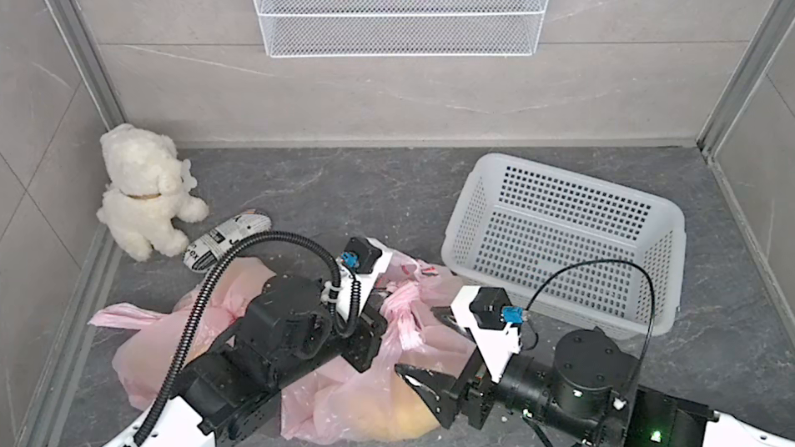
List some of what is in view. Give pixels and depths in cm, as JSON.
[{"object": "white teddy bear", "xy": [146, 203], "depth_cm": 99.7}]
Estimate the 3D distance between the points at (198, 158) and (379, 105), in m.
0.381
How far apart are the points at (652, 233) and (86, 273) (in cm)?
100.1
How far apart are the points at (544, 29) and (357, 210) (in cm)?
45.7
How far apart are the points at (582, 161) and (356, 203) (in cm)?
45.8
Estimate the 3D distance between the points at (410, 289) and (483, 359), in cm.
15.4
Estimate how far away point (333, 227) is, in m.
1.108
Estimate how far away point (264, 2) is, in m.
0.915
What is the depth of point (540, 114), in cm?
121.5
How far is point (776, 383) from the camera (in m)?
0.928
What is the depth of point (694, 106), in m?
1.200
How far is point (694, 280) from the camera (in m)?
1.038
